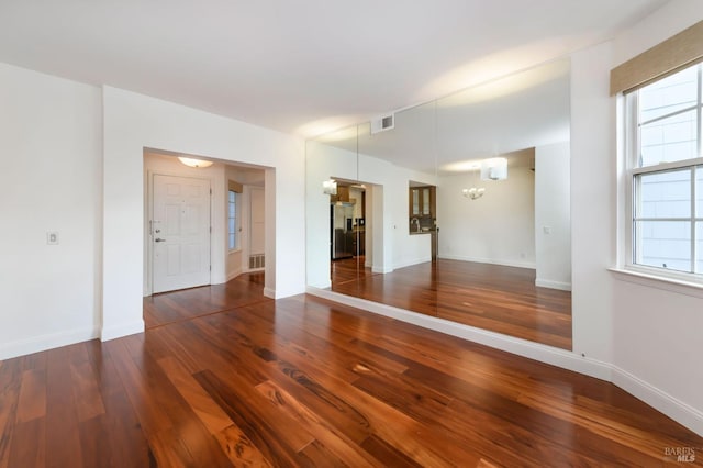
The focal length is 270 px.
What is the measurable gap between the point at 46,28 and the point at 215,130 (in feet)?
5.38

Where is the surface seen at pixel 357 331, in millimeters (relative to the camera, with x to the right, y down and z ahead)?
(69, 1104, 3078)

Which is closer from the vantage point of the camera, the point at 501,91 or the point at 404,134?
the point at 501,91

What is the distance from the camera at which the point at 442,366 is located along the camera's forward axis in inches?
90.7

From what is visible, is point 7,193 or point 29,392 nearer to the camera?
point 29,392

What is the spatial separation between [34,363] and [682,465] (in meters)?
4.55

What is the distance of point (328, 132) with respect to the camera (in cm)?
438

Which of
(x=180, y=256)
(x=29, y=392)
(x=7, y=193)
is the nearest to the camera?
(x=29, y=392)

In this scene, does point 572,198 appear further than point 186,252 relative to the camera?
No

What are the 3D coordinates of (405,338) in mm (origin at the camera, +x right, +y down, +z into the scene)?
(575, 1109, 2865)

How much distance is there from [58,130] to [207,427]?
127 inches

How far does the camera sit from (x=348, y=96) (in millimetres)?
3088

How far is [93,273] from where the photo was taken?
292 centimetres

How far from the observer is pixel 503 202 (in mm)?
3035

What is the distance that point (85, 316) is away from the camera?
9.37 ft

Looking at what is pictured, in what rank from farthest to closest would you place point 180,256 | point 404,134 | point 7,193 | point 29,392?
point 180,256 > point 404,134 > point 7,193 > point 29,392

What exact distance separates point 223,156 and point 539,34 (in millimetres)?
3568

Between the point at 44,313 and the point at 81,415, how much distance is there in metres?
1.64

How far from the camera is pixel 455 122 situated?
10.8ft

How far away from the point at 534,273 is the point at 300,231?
337cm

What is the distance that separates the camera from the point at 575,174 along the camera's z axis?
222cm

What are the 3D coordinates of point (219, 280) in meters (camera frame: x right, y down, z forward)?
(-2.63, 0.93, 5.38)

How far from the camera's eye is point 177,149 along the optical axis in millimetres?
3260
